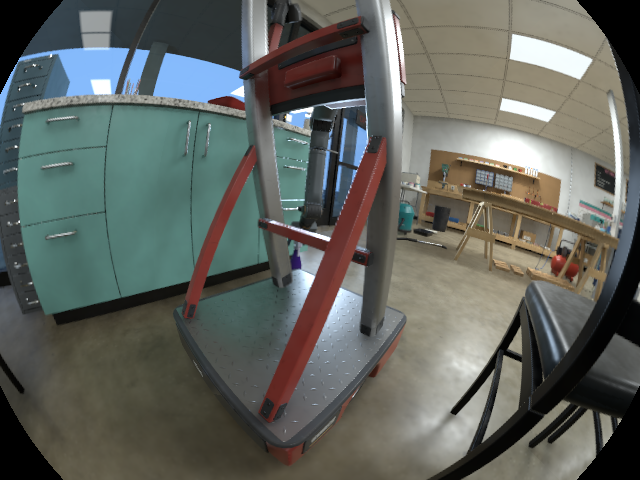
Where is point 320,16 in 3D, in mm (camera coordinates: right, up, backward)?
(6, 2753, -1559)

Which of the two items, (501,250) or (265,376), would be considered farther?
(501,250)

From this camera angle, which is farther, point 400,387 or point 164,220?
point 164,220

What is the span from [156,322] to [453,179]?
5.678 meters

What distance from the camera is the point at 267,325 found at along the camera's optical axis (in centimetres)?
54.6

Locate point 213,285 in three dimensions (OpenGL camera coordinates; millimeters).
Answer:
(-583, -249, -1041)

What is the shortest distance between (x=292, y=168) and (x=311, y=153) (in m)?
0.259

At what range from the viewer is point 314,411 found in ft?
1.002

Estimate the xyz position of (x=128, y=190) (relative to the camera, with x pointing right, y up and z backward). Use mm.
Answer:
(-714, 185, -546)

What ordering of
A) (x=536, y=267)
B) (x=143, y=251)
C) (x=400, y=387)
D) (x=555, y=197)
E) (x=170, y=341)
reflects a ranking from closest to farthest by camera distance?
(x=400, y=387), (x=170, y=341), (x=143, y=251), (x=536, y=267), (x=555, y=197)

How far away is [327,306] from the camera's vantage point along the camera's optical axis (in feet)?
0.971

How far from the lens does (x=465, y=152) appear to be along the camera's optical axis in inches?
157.17

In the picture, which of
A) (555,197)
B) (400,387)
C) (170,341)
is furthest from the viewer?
(555,197)

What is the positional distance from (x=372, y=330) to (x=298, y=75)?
68.3 cm

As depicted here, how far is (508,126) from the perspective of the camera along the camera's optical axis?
10.054 ft

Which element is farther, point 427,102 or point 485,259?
point 427,102

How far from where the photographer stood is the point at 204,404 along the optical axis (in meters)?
0.401

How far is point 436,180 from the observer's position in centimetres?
459.6

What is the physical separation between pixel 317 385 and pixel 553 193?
6.019 m

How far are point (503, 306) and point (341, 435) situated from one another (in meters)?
1.396

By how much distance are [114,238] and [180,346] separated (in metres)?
0.481

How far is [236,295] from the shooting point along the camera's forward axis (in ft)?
2.186

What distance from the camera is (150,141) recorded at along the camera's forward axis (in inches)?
22.02
